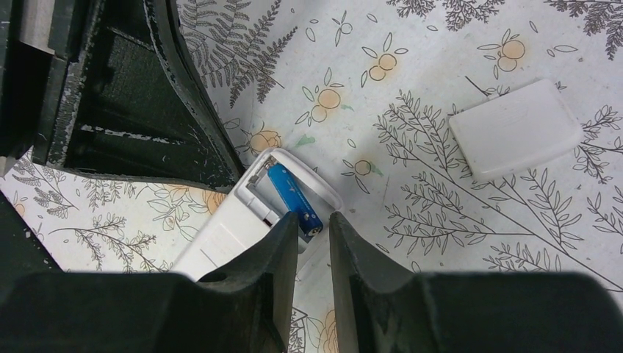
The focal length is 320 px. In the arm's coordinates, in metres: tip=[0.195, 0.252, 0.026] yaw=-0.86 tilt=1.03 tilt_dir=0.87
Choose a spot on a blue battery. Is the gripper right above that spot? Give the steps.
Blue battery: pixel (282, 179)
Where the gripper would land: (316, 219)
Offset right in the picture ≈ -0.017 m
Offset up in the picture ≈ 0.020 m
Picture right, in the arm's axes = (cos(yaw), sin(yaw)) = (cos(-0.86), sin(-0.86)) = (0.652, -0.758)
Picture up, in the arm's axes = (-sin(yaw), cos(yaw)) = (0.758, 0.652)
Move = offset right × picture right + offset up × picture up = -0.017 × (0.652, -0.758) + 0.020 × (0.758, 0.652) = (0.004, 0.026) m
Goal = tip + move = (0.195, 0.252) + (0.004, 0.026) = (0.199, 0.278) m
Length of the move = √(0.004² + 0.026²) = 0.026 m
Lined up (within 0.02 m)? 0.026 ≥ 0.02, so no
